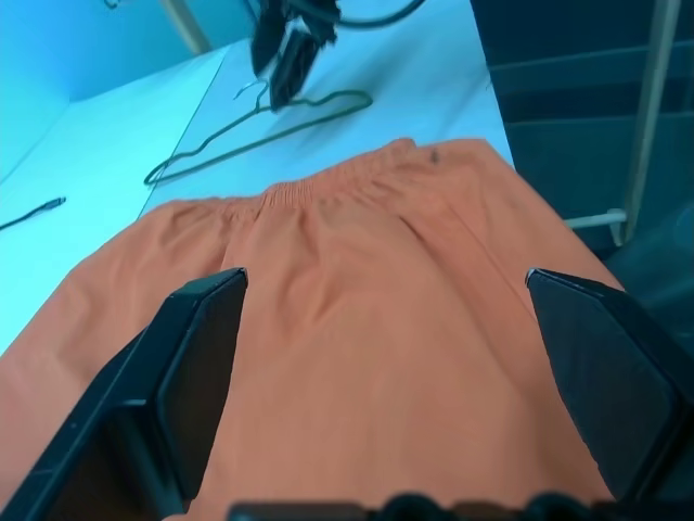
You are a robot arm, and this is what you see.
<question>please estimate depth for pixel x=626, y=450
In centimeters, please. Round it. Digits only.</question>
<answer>7</answer>
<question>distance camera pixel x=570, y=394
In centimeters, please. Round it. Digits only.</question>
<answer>9</answer>
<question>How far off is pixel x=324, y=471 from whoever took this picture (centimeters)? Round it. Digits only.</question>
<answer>21</answer>
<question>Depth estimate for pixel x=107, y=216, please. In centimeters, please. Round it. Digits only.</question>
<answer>49</answer>
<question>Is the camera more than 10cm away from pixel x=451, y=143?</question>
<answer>yes</answer>
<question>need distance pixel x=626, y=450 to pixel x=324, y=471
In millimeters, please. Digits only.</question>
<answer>163</answer>
